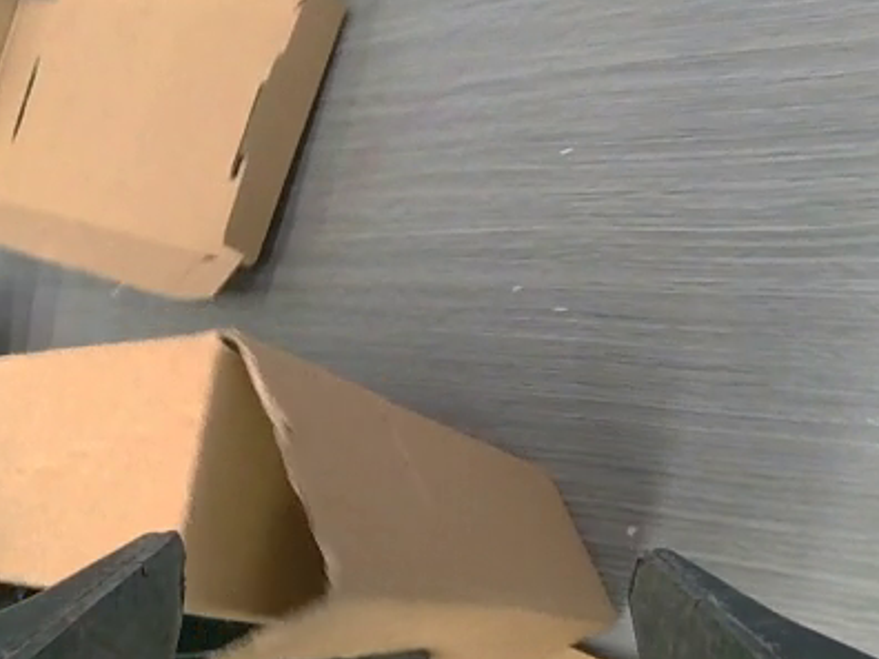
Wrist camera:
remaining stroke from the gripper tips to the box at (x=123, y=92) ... 38 cm.
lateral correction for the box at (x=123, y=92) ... Left.
